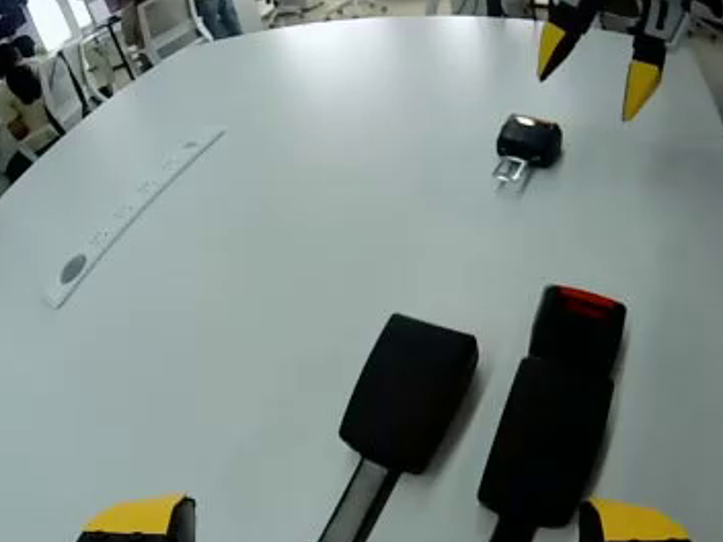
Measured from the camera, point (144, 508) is 3.4 inches away.
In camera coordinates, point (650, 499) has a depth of 6.3 inches.
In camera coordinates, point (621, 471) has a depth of 6.8 inches.
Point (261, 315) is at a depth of 11.4 inches.
